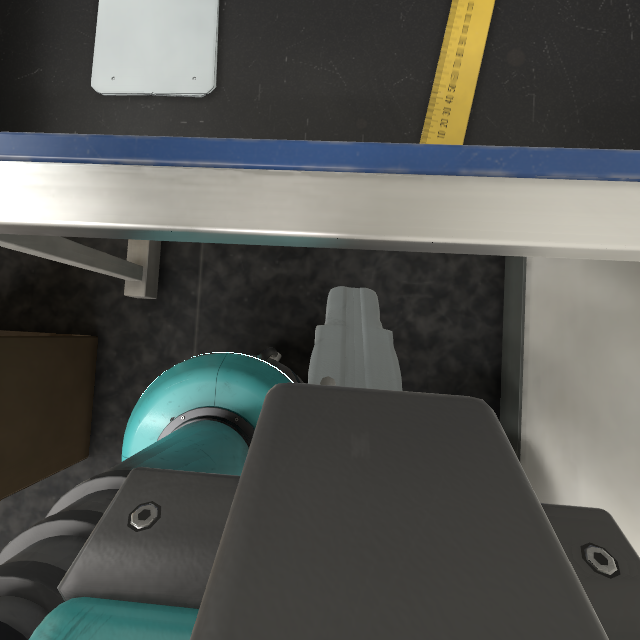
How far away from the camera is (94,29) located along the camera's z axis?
1.036 ft

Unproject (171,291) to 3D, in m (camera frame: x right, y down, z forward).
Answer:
(-0.420, -0.081, 1.027)

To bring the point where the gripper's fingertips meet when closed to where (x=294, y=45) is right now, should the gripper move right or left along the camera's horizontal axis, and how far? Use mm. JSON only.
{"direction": "left", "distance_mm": 36}

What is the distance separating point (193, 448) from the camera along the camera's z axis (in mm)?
456

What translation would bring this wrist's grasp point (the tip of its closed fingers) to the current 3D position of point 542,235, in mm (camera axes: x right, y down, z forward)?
(96, -34, 12)

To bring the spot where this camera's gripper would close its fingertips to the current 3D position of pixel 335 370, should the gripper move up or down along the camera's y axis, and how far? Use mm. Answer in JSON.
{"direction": "down", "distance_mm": 22}

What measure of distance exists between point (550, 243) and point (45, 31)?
1.434 ft

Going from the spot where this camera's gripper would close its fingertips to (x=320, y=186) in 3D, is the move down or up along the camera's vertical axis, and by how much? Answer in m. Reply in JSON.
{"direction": "up", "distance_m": 0.061}

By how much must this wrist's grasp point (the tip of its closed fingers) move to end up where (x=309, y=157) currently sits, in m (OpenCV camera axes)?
(-0.020, -0.075, 0.017)

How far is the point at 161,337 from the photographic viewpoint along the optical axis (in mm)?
1022

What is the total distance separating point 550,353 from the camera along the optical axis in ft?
2.52

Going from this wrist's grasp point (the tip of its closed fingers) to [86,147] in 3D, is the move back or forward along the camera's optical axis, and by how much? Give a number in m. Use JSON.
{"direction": "forward", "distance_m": 0.023}

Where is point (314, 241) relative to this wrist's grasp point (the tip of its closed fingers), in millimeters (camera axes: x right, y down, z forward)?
(-18, -35, 27)

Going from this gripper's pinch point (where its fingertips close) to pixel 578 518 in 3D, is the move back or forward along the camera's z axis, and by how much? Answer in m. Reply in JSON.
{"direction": "back", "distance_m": 0.110}

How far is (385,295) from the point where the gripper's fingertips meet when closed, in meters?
0.85

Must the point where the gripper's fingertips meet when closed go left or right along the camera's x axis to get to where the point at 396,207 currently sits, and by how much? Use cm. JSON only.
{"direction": "right", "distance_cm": 2.4}

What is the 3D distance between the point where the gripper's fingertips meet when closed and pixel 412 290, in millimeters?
864

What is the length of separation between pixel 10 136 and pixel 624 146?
42.1cm

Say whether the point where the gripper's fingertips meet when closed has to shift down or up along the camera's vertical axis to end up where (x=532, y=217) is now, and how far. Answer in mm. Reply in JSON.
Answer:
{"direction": "up", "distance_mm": 44}

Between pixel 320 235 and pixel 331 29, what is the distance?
23.4cm
